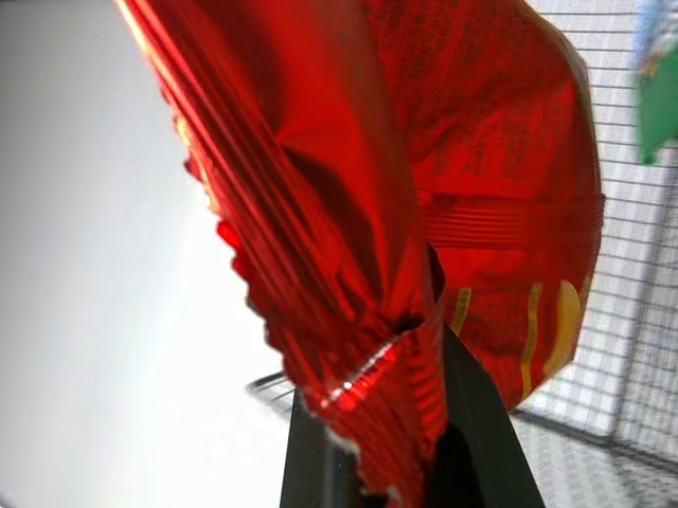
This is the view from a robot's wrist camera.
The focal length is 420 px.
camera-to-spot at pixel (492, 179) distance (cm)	10
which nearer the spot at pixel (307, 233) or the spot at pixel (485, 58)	spot at pixel (307, 233)
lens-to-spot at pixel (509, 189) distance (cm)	10
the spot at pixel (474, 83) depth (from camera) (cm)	9
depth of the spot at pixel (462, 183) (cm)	10
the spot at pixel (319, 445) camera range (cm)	6
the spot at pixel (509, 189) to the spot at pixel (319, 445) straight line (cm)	8
